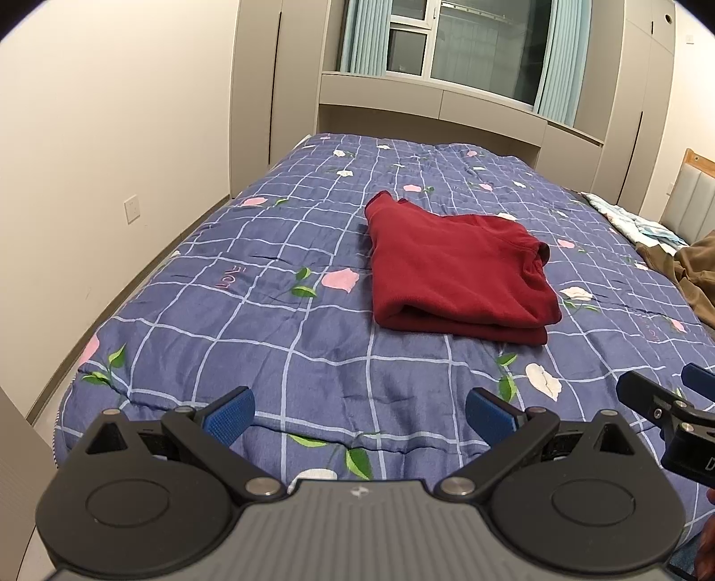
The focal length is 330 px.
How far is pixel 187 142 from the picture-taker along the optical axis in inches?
52.71

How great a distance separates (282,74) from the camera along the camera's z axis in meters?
1.540

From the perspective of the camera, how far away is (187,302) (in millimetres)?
303

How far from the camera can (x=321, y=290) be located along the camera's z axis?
354mm

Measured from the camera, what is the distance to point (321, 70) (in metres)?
1.534

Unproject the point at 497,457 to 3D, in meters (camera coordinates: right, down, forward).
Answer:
(0.033, 0.035, 0.070)

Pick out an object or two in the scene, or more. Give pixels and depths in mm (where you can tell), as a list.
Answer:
- headboard (697, 197)
- dark red garment (456, 273): 335 mm

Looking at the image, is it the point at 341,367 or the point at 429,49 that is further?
the point at 429,49

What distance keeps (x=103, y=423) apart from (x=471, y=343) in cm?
29.7

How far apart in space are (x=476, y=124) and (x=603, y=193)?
3.524 ft

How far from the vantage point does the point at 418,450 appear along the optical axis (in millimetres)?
210

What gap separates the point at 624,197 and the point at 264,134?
99.79 inches

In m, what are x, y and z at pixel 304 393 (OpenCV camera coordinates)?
(-0.041, 0.060, 0.234)

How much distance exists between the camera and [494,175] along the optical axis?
1005mm

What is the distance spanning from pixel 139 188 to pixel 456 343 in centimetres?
137.7

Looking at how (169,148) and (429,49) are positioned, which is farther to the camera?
(429,49)

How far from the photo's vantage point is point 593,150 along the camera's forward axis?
5.331 ft

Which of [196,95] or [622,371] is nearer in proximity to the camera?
[622,371]
